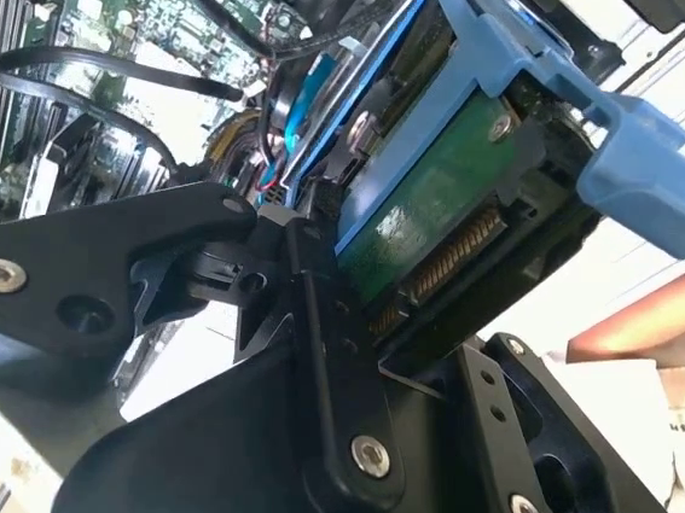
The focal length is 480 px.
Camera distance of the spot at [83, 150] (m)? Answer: Close to 0.33 m.
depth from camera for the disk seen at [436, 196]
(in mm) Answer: The camera is 100 mm from the disk seen at [436, 196].
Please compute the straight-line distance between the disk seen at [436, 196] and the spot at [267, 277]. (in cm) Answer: Looks like 4 cm.
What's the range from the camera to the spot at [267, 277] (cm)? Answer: 11 cm, roughly.
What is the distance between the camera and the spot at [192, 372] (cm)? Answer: About 30 cm.
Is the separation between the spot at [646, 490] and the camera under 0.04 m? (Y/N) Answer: N
